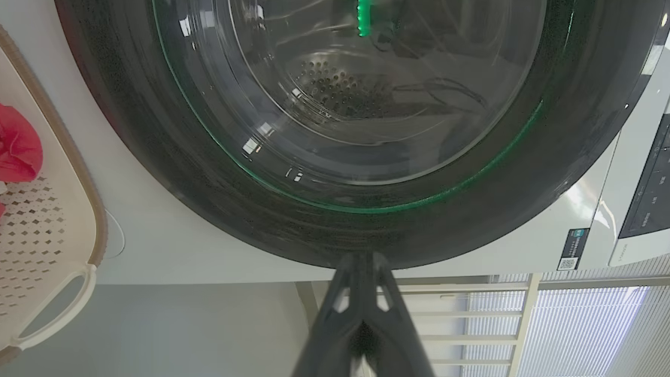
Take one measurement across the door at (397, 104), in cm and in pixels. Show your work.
True size ≈ 47.7 cm
Endpoints: (98, 104), (635, 104)
Size in pixels = 635 - 98 = 537 px
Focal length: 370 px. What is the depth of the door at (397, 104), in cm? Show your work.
Distance = focal length × true size / size in pixels = 370 × 47.7 / 537 = 32.9 cm
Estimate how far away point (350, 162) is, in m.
0.408
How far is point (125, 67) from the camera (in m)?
0.311
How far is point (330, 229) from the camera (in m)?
0.409
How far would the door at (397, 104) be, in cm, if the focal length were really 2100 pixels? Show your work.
Distance = focal length × true size / size in pixels = 2100 × 47.7 / 537 = 186.5 cm
